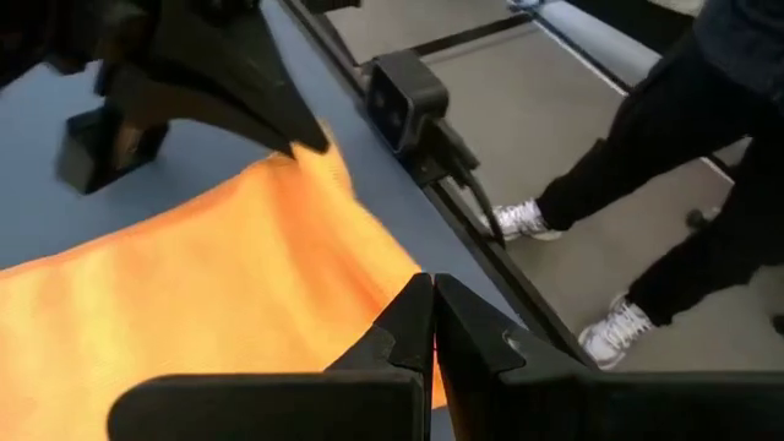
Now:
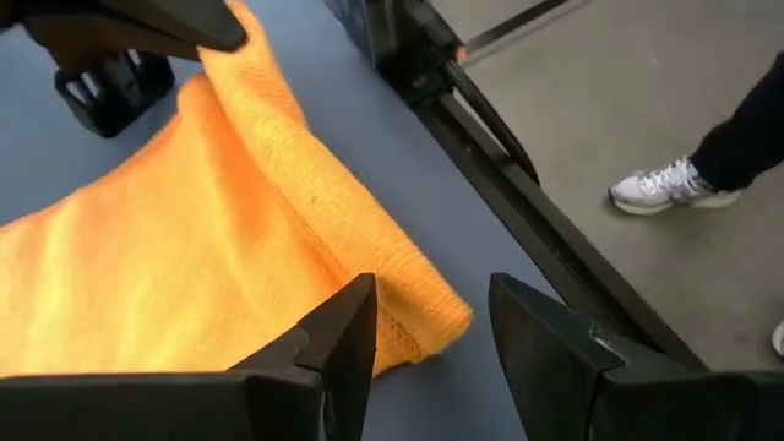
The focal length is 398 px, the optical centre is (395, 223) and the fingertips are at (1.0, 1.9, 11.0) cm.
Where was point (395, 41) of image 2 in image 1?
[417, 140]
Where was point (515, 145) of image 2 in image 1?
[497, 228]
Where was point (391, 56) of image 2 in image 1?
[411, 150]
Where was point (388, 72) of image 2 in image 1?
[404, 159]
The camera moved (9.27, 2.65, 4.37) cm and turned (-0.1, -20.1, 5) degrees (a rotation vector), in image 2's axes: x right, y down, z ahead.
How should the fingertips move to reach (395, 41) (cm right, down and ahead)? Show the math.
In image 1: (417, 140)
Lens distortion: small
Without the rotation = (417, 140) rotated by (0.1, 20.1, -5) degrees = (558, 124)
Shift in x = 558 - 395 = 163 px
Pixels from centre = 558 - 395 = 163 px
Depth = (focal length * move right - pixels from centre * move ahead) / shift = (398 * 9.27 - 163 * 4.37) / 163 = (3689.46 - 712.31) / 163 = 2977.15 / 163 = 18.3 cm
Right of the camera = (x - centre x) * depth / focal length = (395 - 395) * 18.3 / 398 = 0.0 cm
Down from the camera = (y - centre y) * depth / focal length = (41 - 223) * 18.3 / 398 = -8.4 cm
Offset = (right, down, depth) - fingertips = (0.0, -8.4, 18.3) - (1.0, 1.9, 11.0) = (-1.0, -10.3, 7.3) cm
Between the fingers? no
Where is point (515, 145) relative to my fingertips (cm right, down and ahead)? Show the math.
In image 1: (497, 228)
Lens distortion: small
Without the rotation = (497, 228) rotated by (0.1, 20.1, -5) degrees = (668, 211)
Shift in x = 668 - 515 = 153 px
Pixels from centre = 668 - 395 = 273 px
Depth = (focal length * move right - pixels from centre * move ahead) / shift = (398 * 9.27 - 273 * 4.37) / 153 = (3689.46 - 1193.01) / 153 = 2496.45 / 153 = 16.3 cm
Right of the camera = (x - centre x) * depth / focal length = (515 - 395) * 16.3 / 398 = 4.9 cm
Down from the camera = (y - centre y) * depth / focal length = (145 - 223) * 16.3 / 398 = -3.2 cm
Offset = (right, down, depth) - fingertips = (4.9, -3.2, 16.3) - (1.0, 1.9, 11.0) = (3.9, -5.1, 5.3) cm
Between the fingers? no
